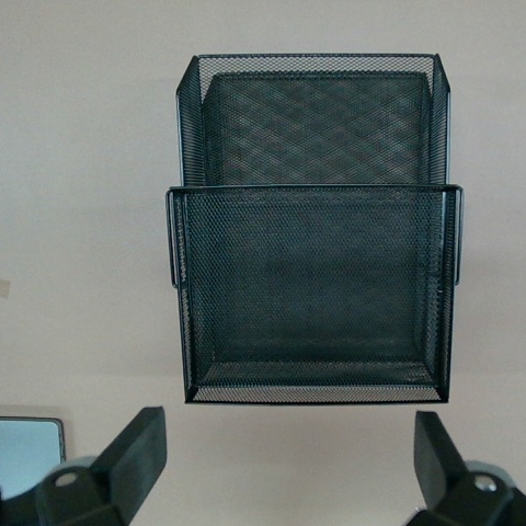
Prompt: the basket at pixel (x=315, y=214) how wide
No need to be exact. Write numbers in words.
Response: two hundred sixty-one millimetres

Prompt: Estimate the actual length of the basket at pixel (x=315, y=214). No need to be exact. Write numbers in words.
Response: three hundred eighty-one millimetres

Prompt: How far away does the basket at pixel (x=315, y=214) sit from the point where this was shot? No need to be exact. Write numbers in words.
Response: five hundred fourteen millimetres

